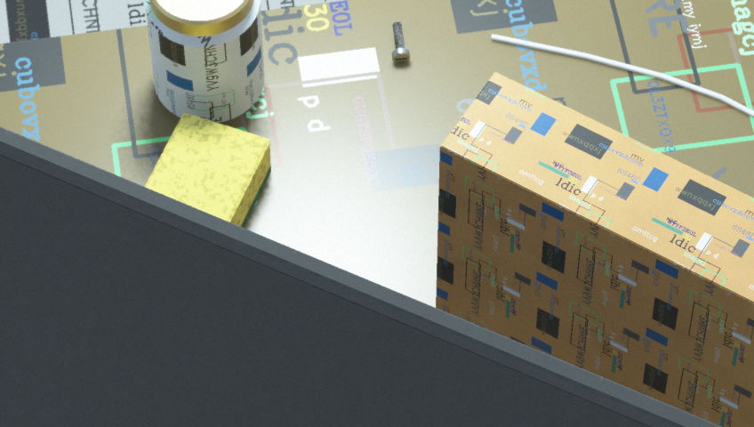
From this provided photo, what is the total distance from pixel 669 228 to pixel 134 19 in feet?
4.84

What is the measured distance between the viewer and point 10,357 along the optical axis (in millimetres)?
1411

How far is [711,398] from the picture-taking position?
148.7cm

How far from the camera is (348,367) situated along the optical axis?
126.0 cm

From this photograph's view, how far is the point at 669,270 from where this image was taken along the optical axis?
1419mm

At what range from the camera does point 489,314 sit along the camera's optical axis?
1549 mm

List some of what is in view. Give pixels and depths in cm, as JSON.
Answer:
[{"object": "bolt", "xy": [399, 45], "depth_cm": 185.8}]

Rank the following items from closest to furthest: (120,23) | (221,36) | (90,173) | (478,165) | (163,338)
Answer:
1. (90,173)
2. (163,338)
3. (478,165)
4. (221,36)
5. (120,23)

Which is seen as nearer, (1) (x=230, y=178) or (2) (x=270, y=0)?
(1) (x=230, y=178)

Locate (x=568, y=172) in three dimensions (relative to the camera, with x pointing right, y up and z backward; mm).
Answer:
(94, 20, -1441)

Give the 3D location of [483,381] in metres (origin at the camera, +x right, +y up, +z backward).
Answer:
(0.044, -0.069, -1.215)

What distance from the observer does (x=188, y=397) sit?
1.35 metres

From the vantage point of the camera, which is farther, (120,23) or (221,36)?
(120,23)

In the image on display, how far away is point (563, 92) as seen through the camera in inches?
72.76

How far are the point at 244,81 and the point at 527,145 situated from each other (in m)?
0.39

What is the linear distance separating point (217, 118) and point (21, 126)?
0.12 meters

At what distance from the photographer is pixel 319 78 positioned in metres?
1.85

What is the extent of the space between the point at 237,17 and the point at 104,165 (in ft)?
0.45
